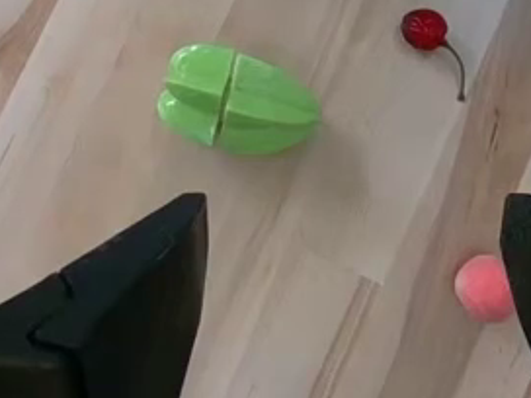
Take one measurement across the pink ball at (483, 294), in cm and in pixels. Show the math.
Real size ≈ 3.3 cm
Endpoints: (472, 257), (492, 323)
Apparent size = √((492 − 472)² + (323 − 257)²) = 69 px
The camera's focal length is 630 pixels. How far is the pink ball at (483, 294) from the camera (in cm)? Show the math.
Depth = focal length × real size / apparent size = 630 × 3.3 / 69 = 30.1 cm
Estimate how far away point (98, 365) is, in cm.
6.2
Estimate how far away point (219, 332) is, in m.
0.33
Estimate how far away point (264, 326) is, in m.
0.33
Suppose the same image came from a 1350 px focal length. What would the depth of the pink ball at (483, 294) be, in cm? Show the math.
Depth = focal length × real size / apparent size = 1350 × 3.3 / 69 = 64.6 cm
